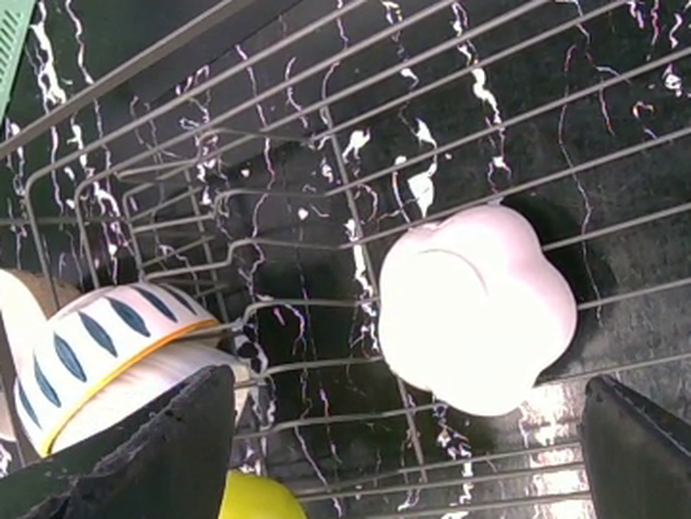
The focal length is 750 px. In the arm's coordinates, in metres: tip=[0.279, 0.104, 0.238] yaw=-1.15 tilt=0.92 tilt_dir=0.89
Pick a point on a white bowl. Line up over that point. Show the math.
White bowl: at (475, 305)
Where the gripper would land: (658, 297)
Error right in the picture ~ -0.060 m
Error up in the picture ~ 0.000 m
Picture right, in the arm's axes = (cos(yaw), sin(yaw)) = (cos(-1.15), sin(-1.15)) = (0.408, -0.913)
Picture up, in the arm's axes = (-sin(yaw), cos(yaw)) = (0.913, 0.408)
Move = error right * picture right + error up * picture up = -0.060 * (0.408, -0.913) + 0.000 * (0.913, 0.408) = (-0.024, 0.055) m
Goal = tip + move = (0.279, 0.104) + (-0.024, 0.055) = (0.255, 0.159) m
Distance to move = sqrt((-0.024)**2 + 0.055**2) = 0.060 m
Lined up already (within 0.02 m)? 0.060 >= 0.02, so no
